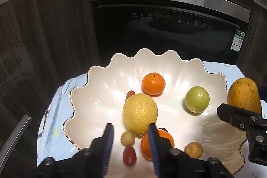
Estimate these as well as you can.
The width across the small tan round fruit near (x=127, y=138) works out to 0.9 inches.
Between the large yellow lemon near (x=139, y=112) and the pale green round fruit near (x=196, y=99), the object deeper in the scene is the pale green round fruit.
